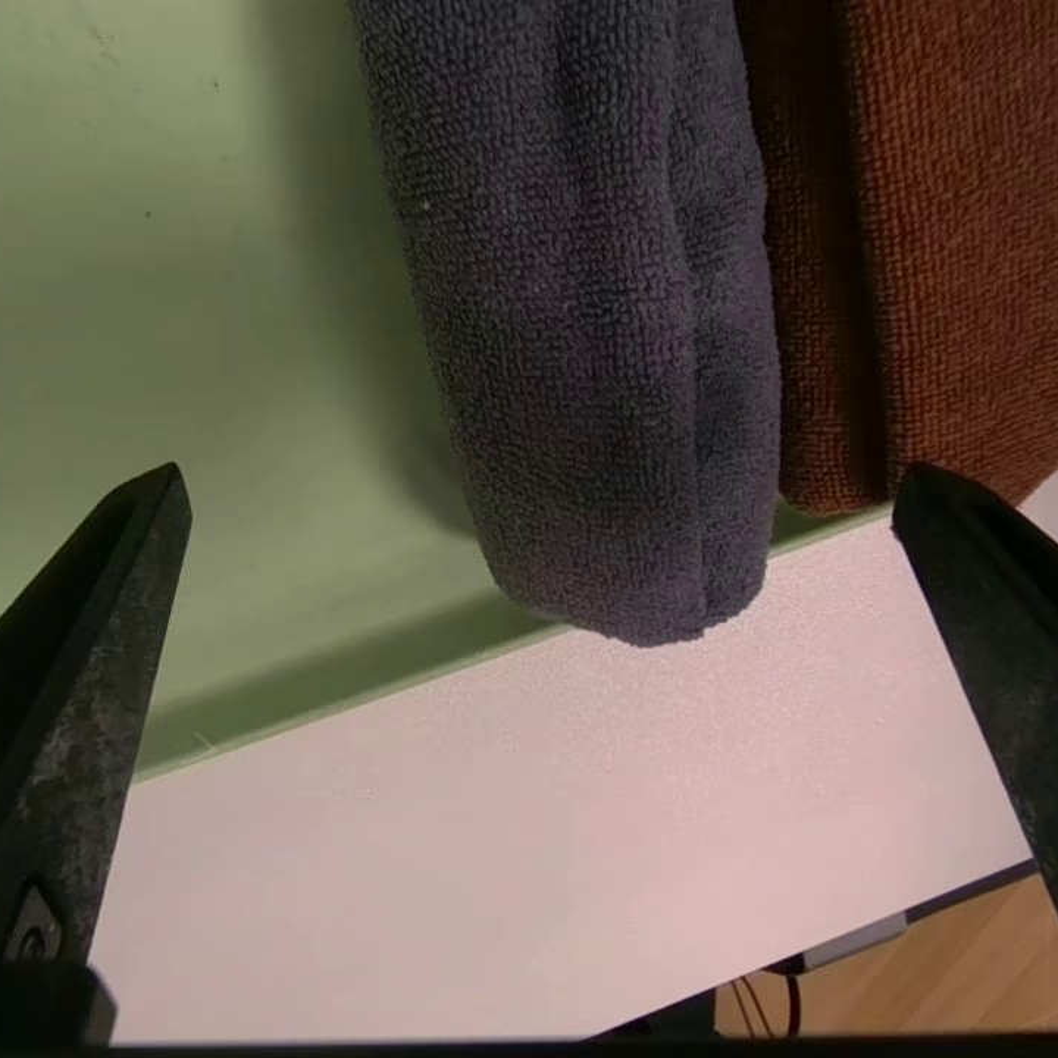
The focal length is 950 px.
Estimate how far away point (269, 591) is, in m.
0.185
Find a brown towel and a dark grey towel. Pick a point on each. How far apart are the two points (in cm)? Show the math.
Brown towel: at (966, 119), depth ≈ 12.9 cm
Dark grey towel: at (562, 105), depth ≈ 11.6 cm
Gap across the image ≈ 5.7 cm
Depth gap = 12.9 − 11.6 = 1.3 cm
Distance = √(gap across the image² + depth gap²) = √(5.7² + 1.3²) = 5.8 cm
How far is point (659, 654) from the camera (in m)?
0.212
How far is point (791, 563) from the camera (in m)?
0.210
